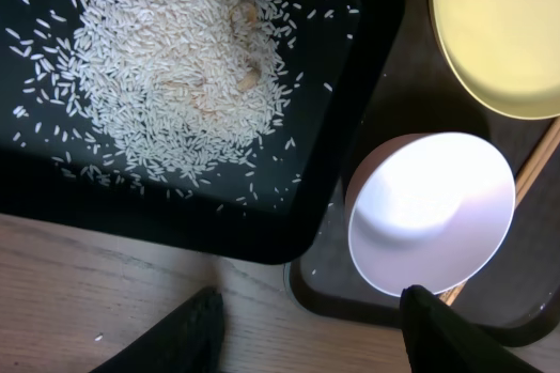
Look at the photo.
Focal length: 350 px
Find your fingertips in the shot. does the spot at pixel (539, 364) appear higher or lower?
Lower

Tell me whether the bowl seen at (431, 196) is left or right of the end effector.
right

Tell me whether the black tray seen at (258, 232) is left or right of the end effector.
left

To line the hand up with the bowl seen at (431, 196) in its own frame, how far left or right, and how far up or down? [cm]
right: 9.5, then down: 5.6

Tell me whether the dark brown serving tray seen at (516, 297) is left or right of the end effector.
right

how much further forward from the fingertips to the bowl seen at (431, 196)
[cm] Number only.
16.6

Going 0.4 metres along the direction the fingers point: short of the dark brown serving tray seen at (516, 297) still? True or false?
False

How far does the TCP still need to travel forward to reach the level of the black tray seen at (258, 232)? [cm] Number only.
13.5

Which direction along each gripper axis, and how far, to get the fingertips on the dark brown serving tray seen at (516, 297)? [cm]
right: 20.4, then down: 17.9, then forward: 18.3

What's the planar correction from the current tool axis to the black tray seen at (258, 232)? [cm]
left: 3.6, then down: 6.9

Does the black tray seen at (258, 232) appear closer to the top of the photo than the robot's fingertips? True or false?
True

